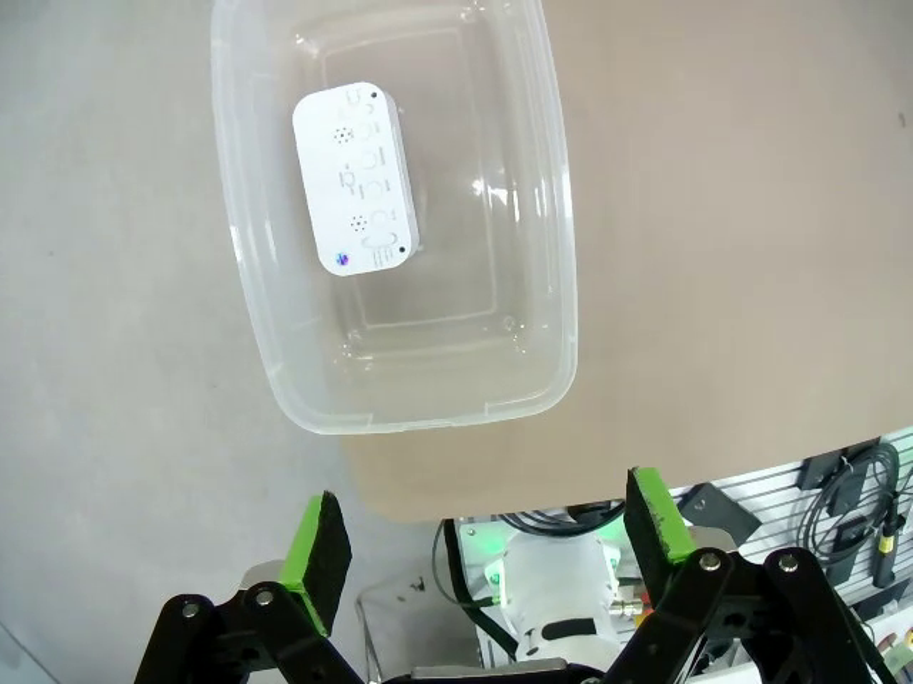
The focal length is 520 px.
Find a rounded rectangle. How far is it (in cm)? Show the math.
Pixel: (354, 180)
Edge pixels: (304, 188), (407, 169)
Span in the image = √((407 − 304)² + (188 − 169)²) = 105 px
Real span ≈ 7.5 cm
Depth = focal length × real span ÷ span in the image = 520 × 7.5 ÷ 105 = 37.1 cm
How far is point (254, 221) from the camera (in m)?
0.322
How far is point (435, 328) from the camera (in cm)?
43.2
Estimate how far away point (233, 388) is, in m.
1.397
